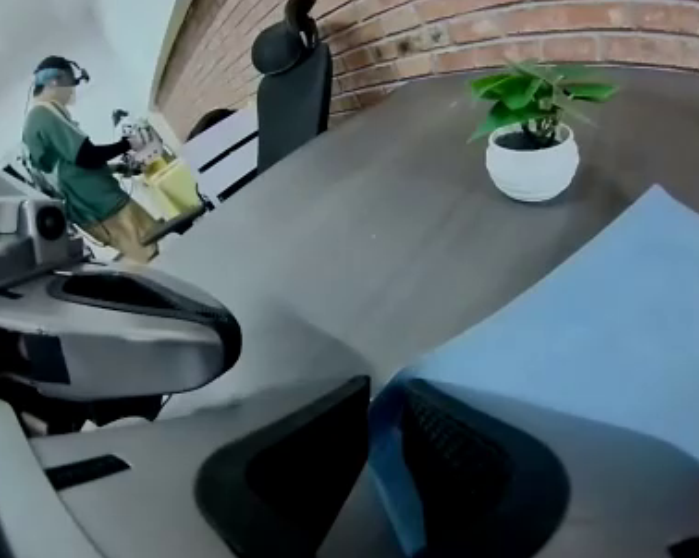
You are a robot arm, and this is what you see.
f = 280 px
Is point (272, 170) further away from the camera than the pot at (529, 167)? Yes
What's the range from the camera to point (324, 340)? 16.3 cm
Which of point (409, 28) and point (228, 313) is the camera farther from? Point (409, 28)
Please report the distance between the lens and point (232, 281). 25.3 cm
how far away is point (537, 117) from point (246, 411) 22.4 cm
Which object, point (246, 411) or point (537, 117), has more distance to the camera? Point (246, 411)
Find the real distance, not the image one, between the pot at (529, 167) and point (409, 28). 59.7 cm
